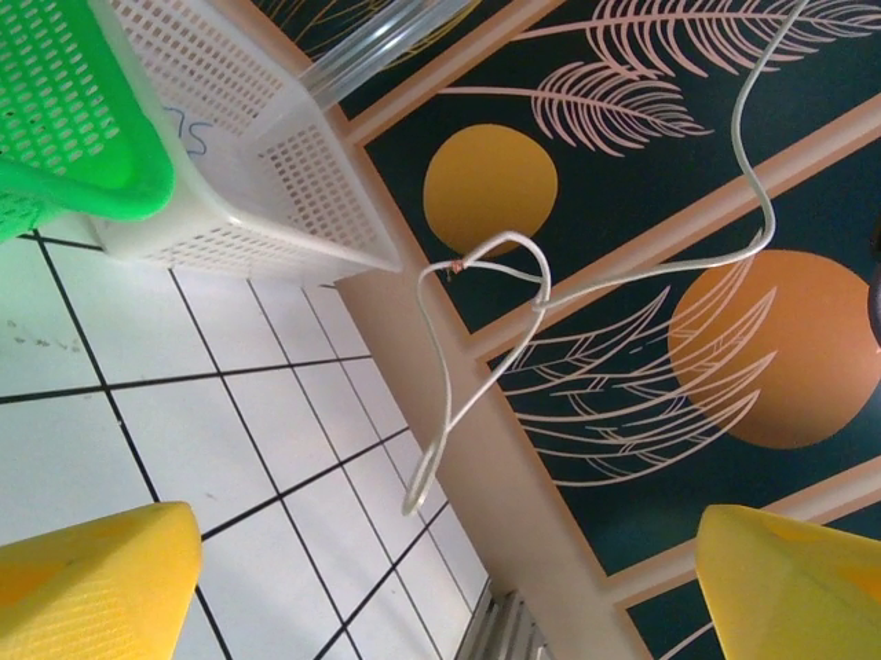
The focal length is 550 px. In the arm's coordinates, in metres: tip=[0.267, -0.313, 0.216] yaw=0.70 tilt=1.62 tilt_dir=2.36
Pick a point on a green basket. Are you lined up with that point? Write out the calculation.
Green basket: pixel (80, 147)
Where the gripper would land if lowered vertically: below the image
Offset right in the image ≈ -0.158 m
Offset up in the image ≈ 0.233 m
Image right, in the arm's axes = (cos(yaw), sin(yaw)) = (cos(0.70), sin(0.70)) = (0.765, 0.644)
Image up, in the arm's axes = (-sin(yaw), cos(yaw)) = (-0.644, 0.765)
Move = offset right · image right + offset up · image up = -0.158 · (0.765, 0.644) + 0.233 · (-0.644, 0.765) = (-0.271, 0.076) m
Goal = tip + move = (0.267, -0.313) + (-0.271, 0.076) = (-0.004, -0.237) m
Distance to move = √((-0.271)² + 0.076²) = 0.281 m
Lined up (within 0.02 m)? 0.281 ≥ 0.02, so no
